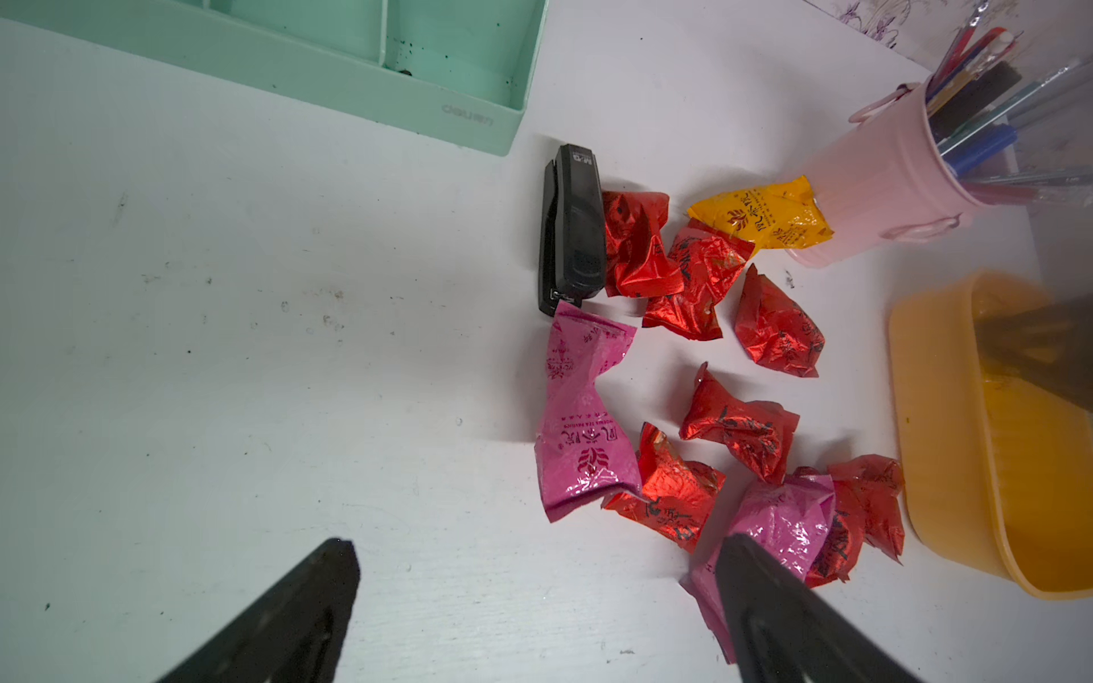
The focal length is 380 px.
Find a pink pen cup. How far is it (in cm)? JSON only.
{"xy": [890, 195], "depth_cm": 27.1}
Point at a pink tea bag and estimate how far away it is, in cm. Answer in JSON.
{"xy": [586, 459], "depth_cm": 19.1}
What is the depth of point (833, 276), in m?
0.365
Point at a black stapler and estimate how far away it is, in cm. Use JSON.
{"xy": [571, 243], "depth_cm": 22.9}
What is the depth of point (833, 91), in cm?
41.8
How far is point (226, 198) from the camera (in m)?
0.212
